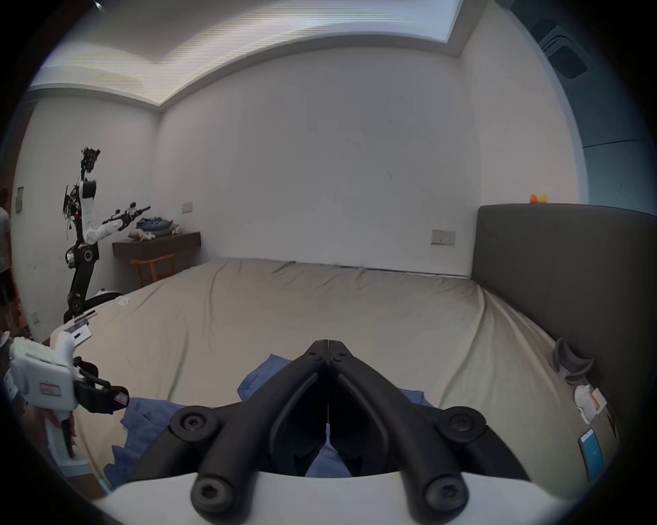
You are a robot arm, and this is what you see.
In camera coordinates, the surface at [408, 307] has a depth of 2.5 feet.
Seen from the camera, the surface at [285, 298] lies at a depth of 2.7 feet.
The image puts the surface at [253, 160] at a depth of 4.2 feet.
In the comparison between the surface at [237, 234] and the surface at [269, 143], the closer to the camera is the surface at [269, 143].
